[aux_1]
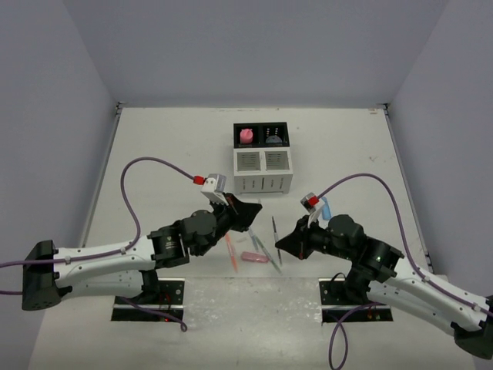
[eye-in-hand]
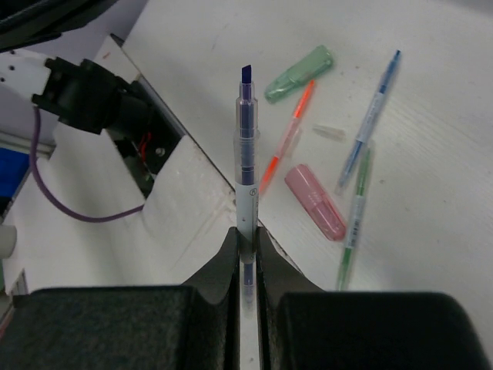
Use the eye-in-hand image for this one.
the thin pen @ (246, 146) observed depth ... 5 inches
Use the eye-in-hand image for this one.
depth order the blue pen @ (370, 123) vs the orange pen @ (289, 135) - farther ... the orange pen
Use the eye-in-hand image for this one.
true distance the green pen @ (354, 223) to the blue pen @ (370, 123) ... 4 inches
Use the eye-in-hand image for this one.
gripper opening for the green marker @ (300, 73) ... 1 inch
